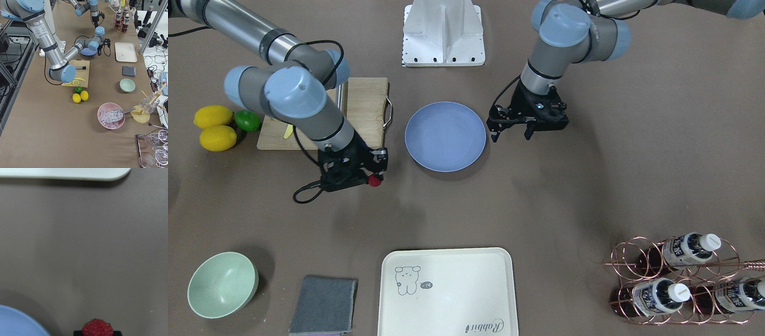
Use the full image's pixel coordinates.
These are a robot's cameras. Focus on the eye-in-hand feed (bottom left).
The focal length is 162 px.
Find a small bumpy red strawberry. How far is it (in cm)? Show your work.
Position in the image: (97, 328)
Edge pixels: (83, 327), (112, 327)
Size in the image = 112 - 83 = 29 px
Real size ~ 2.7 cm
Depth = focal length * real size / size in the image = 162 * 2.7 / 29 = 15.1 cm
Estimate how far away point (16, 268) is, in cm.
25.2
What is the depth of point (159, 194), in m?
0.218
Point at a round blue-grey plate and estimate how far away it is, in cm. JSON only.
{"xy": [2, 320], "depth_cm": 24.8}
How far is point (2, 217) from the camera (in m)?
0.264
